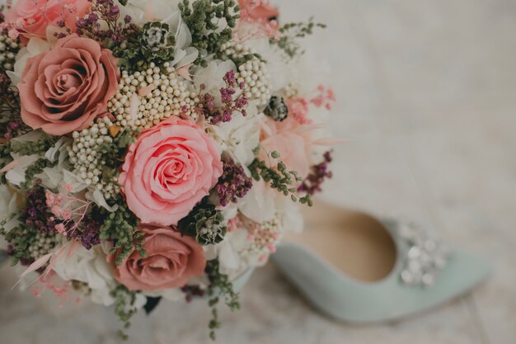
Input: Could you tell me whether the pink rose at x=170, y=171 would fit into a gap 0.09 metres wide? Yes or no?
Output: yes
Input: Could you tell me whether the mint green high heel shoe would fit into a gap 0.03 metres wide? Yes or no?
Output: no
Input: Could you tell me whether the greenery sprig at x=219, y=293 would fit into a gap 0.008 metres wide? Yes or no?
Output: no
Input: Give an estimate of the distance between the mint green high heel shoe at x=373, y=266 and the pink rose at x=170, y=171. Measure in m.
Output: 0.267 metres
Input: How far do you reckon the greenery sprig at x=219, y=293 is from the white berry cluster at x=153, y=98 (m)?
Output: 0.138 metres
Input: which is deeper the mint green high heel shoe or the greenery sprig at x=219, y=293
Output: the mint green high heel shoe
